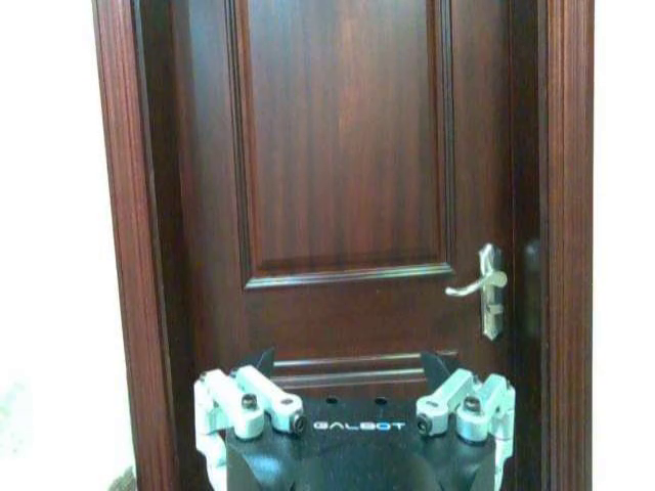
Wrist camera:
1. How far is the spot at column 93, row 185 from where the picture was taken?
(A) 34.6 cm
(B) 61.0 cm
B
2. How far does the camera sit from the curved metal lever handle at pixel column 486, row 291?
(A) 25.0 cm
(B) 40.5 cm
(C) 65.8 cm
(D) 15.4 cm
C
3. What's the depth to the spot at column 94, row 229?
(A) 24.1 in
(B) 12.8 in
A
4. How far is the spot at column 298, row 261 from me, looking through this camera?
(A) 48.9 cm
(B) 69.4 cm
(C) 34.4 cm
B
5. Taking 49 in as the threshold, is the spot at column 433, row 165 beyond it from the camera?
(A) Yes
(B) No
B
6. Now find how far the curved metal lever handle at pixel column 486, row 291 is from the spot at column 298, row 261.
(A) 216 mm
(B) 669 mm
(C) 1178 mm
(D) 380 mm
D
